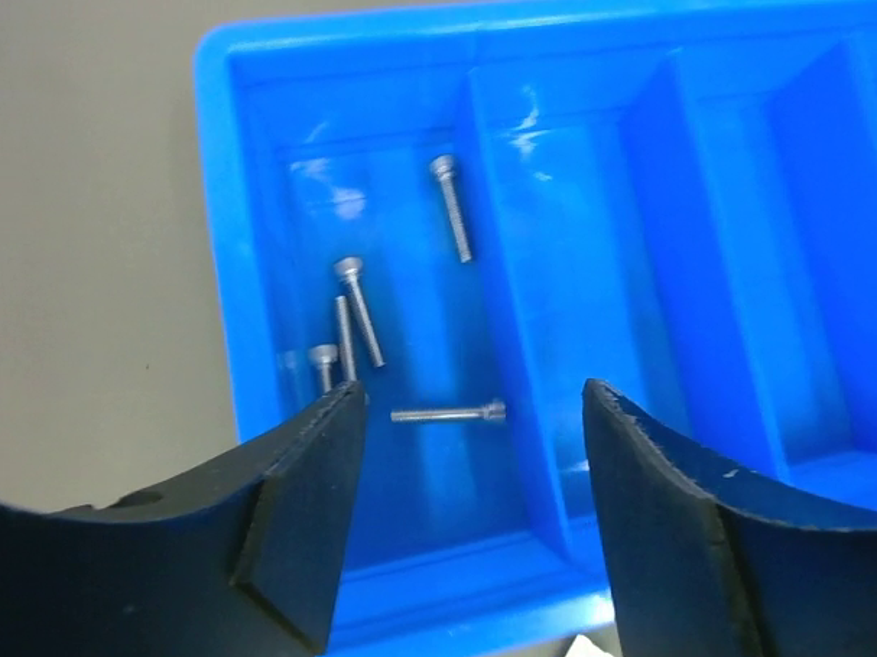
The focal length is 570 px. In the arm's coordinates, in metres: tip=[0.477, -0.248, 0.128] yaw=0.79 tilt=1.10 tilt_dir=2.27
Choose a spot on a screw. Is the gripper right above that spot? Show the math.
Screw: pixel (347, 269)
Going straight down, the gripper lands at: (438, 414)
Gap right in the image ≈ -0.040 m
Gap up in the image ≈ 0.060 m
Image right, in the arm's axes = (cos(yaw), sin(yaw)) = (cos(0.79), sin(0.79)) = (0.704, 0.710)
Image up, in the arm's axes = (-sin(yaw), cos(yaw)) = (-0.710, 0.704)
Move = gap right * image right + gap up * image up = -0.040 * (0.704, 0.710) + 0.060 * (-0.710, 0.704) = (-0.071, 0.014) m
Target = tip + move = (0.477, -0.248) + (-0.071, 0.014) = (0.406, -0.234) m
Length of the move = sqrt((-0.071)^2 + 0.014^2) = 0.072 m
Lined up (within 0.02 m)? 0.072 >= 0.02, so no
